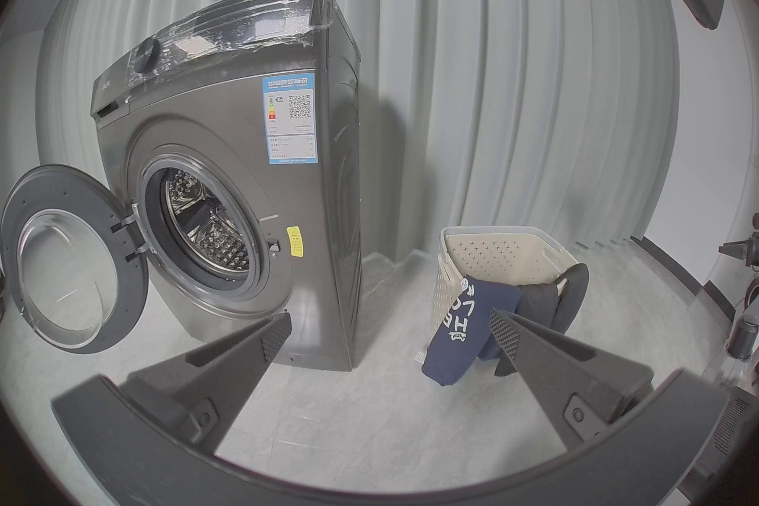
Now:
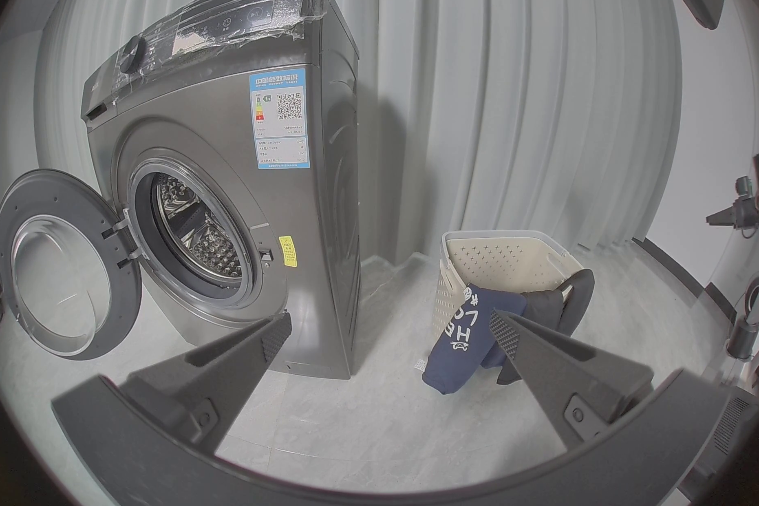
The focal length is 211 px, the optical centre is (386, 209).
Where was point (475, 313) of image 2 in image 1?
[471, 304]
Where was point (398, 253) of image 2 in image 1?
[398, 249]
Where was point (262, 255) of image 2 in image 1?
[270, 245]
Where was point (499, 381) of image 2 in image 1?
[497, 373]
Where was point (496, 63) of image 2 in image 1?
[494, 65]
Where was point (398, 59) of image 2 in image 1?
[398, 61]
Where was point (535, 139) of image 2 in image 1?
[532, 138]
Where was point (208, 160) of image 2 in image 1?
[221, 156]
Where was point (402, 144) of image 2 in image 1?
[402, 143]
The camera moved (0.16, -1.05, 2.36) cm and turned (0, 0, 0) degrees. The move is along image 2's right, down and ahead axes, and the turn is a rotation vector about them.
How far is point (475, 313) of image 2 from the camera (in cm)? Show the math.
In image 1: (471, 304)
Lens distortion: too large to triangulate
Depth by eye: about 37.3 cm
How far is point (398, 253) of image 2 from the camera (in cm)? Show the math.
In image 1: (398, 249)
Lens distortion: small
Corrected for the turn = (398, 249) rotated by (0, 0, 0) degrees = (398, 249)
Parallax in y = 249 - 253 = -4 px, too small to triangulate
Depth by eye: about 94.9 cm
